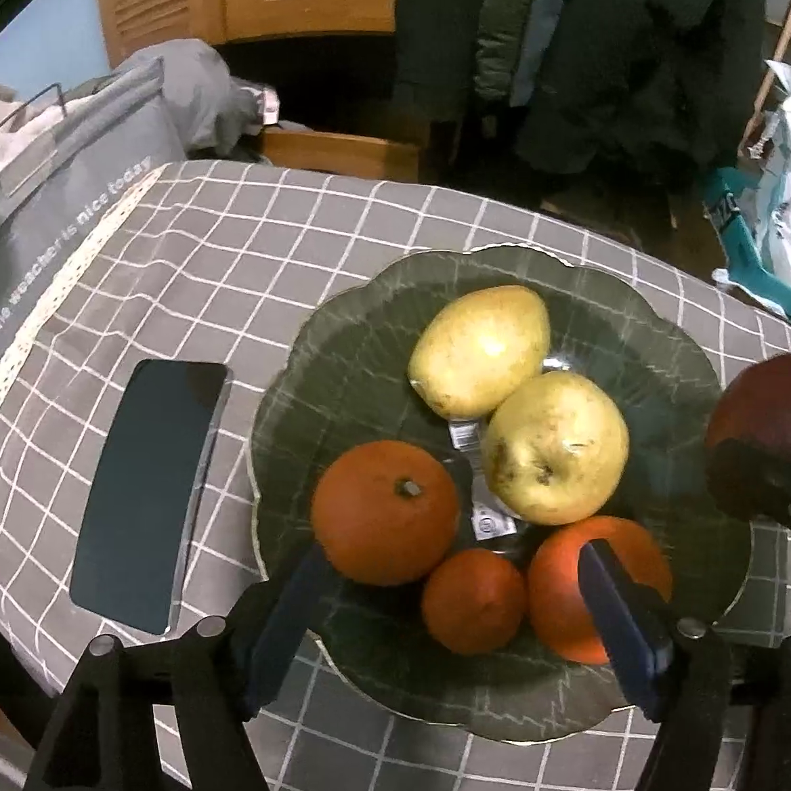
- What is the distance between the camera and the small apple at <555, 441> in inches? Answer in JSON.
- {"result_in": 5.9}
- I'd like to know the width of the big orange at <386, 506>. Report lengths in inches. Answer in JSON.
- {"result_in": 2.3}
- Which of the green plate and the big orange at <386, 506> is at the front, depth-wise? Answer in JSON.
- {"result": "big orange"}
